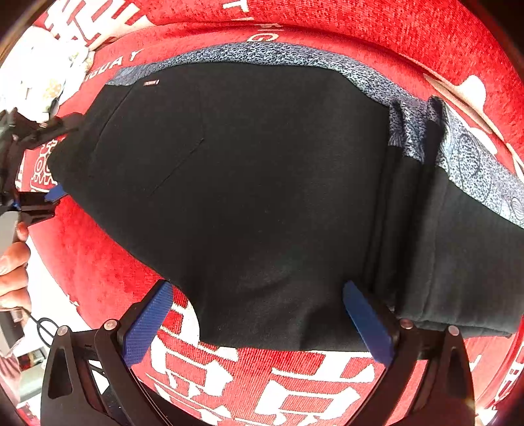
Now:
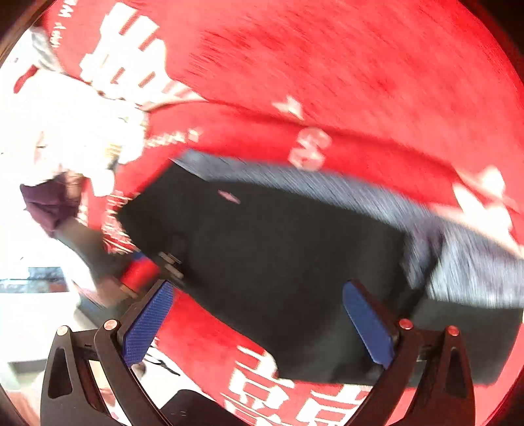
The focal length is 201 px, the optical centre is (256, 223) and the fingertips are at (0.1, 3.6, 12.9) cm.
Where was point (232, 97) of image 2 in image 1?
[179, 8]
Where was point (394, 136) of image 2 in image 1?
[356, 21]
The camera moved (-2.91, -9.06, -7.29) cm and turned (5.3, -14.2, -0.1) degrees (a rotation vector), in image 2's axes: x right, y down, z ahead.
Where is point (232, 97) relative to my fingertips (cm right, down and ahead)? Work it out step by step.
In image 1: (179, 8)
Lens distortion: too large to triangulate
Depth ≈ 25.1 cm
Right of the camera ≈ -3.6 cm
Down from the camera ≈ -18.4 cm
Offset = (right, down, depth) − fingertips = (-3.6, -18.4, 25.1) − (0.1, 3.6, 12.9) = (-3.7, -22.0, 12.2) cm
Would the fingertips close on that exact spot? no
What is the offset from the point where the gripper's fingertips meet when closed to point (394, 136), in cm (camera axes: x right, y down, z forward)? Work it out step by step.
In image 1: (356, 21)
Lens distortion: too large to triangulate
Depth ≈ 15.4 cm
Right of the camera ≈ 14.0 cm
Down from the camera ≈ -8.8 cm
Offset = (right, down, depth) − fingertips = (14.0, -8.8, 15.4) − (0.1, 3.6, 12.9) = (13.9, -12.4, 2.5) cm
Would the fingertips close on that exact spot? no
